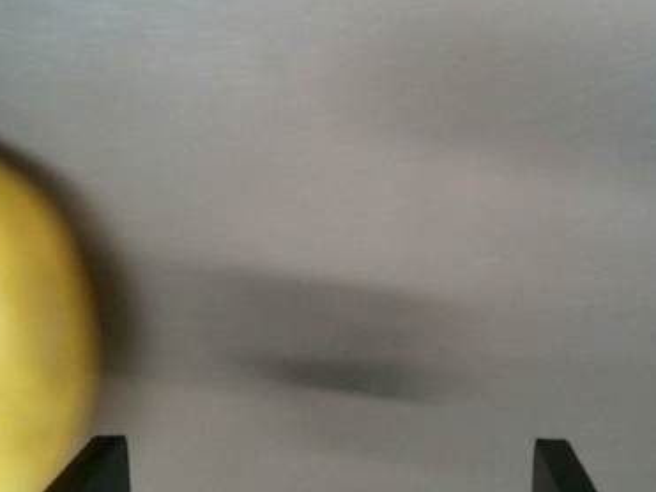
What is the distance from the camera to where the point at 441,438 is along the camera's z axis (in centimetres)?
19.9

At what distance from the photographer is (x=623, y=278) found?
178 millimetres

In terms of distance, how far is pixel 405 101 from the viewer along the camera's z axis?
0.171 m

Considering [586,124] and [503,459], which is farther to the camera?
[503,459]

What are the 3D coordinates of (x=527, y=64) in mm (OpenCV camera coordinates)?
(49, -45, 165)

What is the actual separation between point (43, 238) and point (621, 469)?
171mm

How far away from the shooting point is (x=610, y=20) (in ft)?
0.521

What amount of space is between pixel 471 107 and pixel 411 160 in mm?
20

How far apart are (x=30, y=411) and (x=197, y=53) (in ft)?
0.319

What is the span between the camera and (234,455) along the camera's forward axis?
21.0 centimetres

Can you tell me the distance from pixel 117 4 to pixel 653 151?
140 mm

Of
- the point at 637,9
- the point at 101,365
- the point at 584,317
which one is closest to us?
the point at 637,9

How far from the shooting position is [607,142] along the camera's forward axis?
0.550 ft

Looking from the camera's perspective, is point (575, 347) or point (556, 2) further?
point (575, 347)

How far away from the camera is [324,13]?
0.549 ft

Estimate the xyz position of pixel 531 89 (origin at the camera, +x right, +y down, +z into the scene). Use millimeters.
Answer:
(51, -39, 166)

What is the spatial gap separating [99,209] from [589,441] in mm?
152

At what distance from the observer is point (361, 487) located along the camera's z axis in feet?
0.681

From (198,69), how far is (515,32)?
0.080m

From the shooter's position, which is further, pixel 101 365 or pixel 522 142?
pixel 101 365

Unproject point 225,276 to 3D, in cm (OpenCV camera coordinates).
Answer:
(-2.8, 0.8, 19.3)

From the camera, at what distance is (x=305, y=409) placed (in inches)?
7.95

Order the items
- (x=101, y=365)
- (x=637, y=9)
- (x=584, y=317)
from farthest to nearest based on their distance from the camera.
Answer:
(x=101, y=365), (x=584, y=317), (x=637, y=9)
